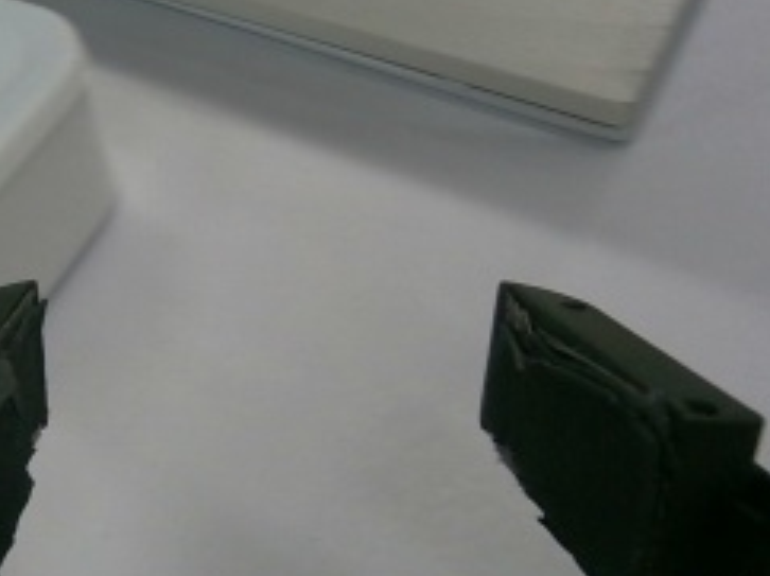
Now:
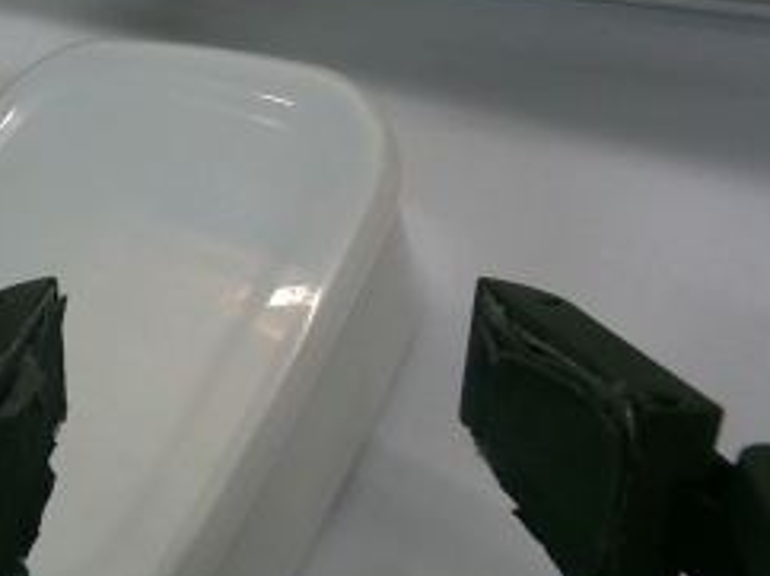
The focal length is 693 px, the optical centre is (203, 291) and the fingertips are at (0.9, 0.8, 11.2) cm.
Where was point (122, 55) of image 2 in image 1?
out of view
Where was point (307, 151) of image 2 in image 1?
[19, 58]
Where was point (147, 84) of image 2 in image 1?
out of view
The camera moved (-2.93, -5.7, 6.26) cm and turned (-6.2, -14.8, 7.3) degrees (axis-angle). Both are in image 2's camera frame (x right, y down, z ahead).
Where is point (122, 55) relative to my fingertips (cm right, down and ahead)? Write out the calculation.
Same point in image 1: out of view, so can't triangulate
Estimated depth ≈ 16.4 cm
Right of the camera = (x - centre x) * depth / focal length = (122 - 203) * 16.4 / 693 = -1.9 cm
Down from the camera = (y - centre y) * depth / focal length = (55 - 291) * 16.4 / 693 = -5.6 cm
From the fingertips = (right, down, depth) - fingertips = (-1.9, -5.6, 16.4) - (0.9, 0.8, 11.2) = (-2.8, -6.4, 5.2) cm
If I closed now, would that point be between the fingertips? no
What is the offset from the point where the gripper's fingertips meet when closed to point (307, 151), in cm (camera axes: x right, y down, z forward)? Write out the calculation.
Same point in image 1: (19, 58)
Lens distortion: small
With the camera's turn undone = (19, 58) rotated by (6.2, 14.8, -7.3) degrees = (166, -3)
Parallax in y = -3 - 151 = -154 px
Pixels from centre = -3 - 291 = -294 px
Depth = (focal length * move down - pixels from centre * move ahead) / parallax = (693 * (-5.7) - (-294) * 6.26) / (-154) = (-3950.1 - (-1840.44)) / (-154) = -2109.66 / (-154) = 13.7 cm
Right of the camera = (x - centre x) * depth / focal length = (307 - 203) * 13.7 / 693 = 2.1 cm
Down from the camera = (y - centre y) * depth / focal length = (151 - 291) * 13.7 / 693 = -2.8 cm
From the fingertips = (right, down, depth) - fingertips = (2.1, -2.8, 13.7) - (0.9, 0.8, 11.2) = (1.2, -3.6, 2.5) cm
If I closed now, would that point be between the fingertips? no
